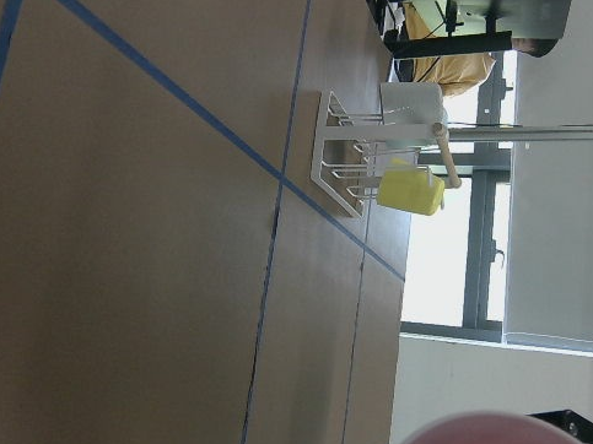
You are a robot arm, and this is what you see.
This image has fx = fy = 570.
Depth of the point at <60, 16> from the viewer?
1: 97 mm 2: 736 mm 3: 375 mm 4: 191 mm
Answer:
3
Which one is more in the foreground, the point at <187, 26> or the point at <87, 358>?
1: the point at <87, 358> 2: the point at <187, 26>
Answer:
1
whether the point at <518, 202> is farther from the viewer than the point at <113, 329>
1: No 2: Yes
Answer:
2
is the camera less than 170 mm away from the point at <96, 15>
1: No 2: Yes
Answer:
1
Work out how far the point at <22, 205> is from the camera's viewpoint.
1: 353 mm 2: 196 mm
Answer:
1
